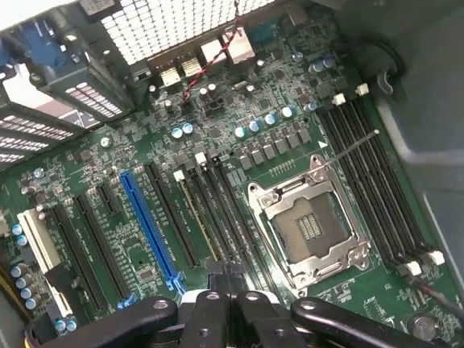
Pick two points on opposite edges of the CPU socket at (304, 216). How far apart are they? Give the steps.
Actual size ≈ 8.4 cm
Edge pixels: (288, 180), (331, 274)
Apparent size = √((331 − 288)² + (274 − 180)²) = 103 px
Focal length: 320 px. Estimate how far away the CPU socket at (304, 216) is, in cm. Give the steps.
Distance from the camera = focal length × actual size ÷ apparent size = 320 × 8.4 ÷ 103 = 26.1 cm
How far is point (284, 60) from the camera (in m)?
0.259
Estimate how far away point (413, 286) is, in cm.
25.9
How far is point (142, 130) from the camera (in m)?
0.256
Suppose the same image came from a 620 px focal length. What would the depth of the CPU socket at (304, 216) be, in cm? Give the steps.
Distance from the camera = focal length × actual size ÷ apparent size = 620 × 8.4 ÷ 103 = 50.6 cm
